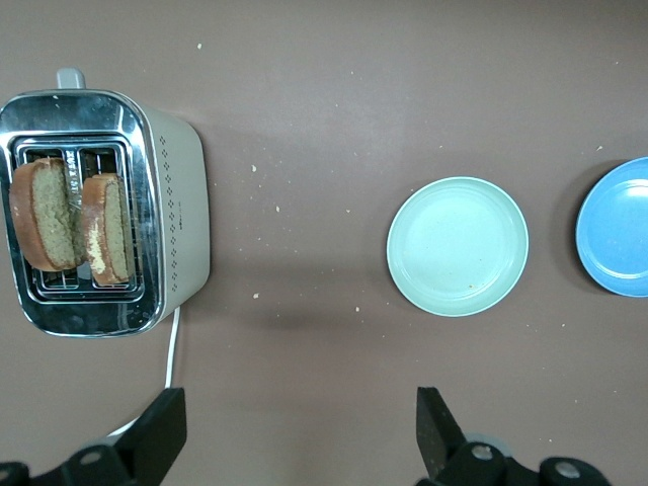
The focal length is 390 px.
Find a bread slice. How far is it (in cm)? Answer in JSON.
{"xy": [46, 223], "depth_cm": 34.8}
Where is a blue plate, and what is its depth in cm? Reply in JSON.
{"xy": [613, 218], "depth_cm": 55.0}
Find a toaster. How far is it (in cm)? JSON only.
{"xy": [102, 132], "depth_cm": 36.7}
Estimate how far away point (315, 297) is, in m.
0.581
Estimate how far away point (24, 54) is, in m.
0.527
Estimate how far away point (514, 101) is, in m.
0.536
